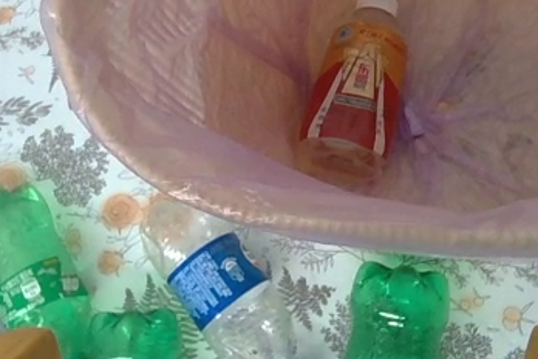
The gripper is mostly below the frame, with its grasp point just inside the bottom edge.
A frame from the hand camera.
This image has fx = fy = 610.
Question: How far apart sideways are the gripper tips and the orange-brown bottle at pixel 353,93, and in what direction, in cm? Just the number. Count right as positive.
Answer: 4.1

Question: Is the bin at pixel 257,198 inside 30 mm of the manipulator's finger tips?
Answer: nope

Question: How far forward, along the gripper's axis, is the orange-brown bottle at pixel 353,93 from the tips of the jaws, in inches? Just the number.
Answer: 11.6

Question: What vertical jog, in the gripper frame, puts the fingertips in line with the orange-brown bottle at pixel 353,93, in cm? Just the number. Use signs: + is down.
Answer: 7.8

